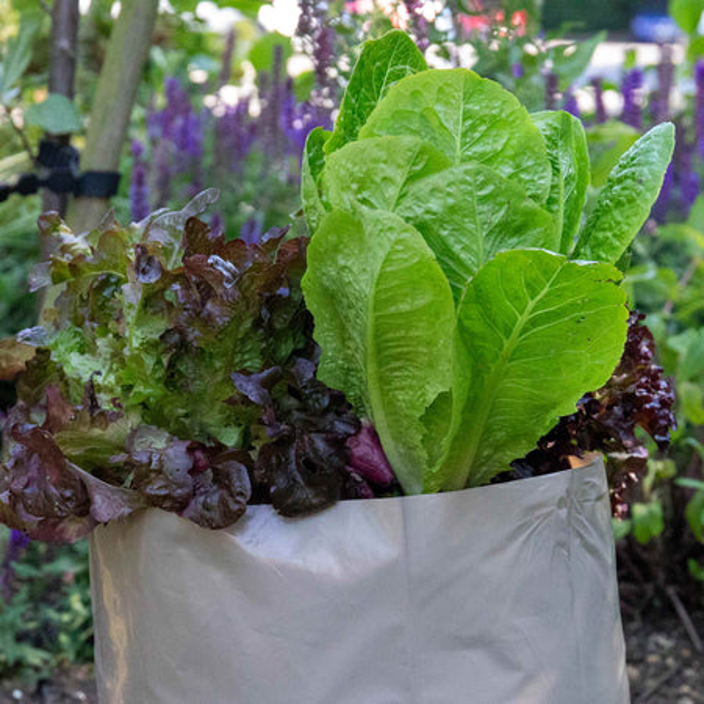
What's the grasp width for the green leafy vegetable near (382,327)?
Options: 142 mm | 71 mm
71 mm

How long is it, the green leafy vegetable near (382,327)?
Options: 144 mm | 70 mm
144 mm

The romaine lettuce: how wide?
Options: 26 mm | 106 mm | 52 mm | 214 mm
214 mm

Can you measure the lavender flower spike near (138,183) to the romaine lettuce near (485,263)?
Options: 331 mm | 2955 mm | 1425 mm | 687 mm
687 mm

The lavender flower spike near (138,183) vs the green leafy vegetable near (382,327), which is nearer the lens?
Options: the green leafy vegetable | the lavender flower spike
the green leafy vegetable

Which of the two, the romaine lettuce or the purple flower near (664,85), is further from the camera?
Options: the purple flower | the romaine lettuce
the purple flower

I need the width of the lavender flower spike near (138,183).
16 mm

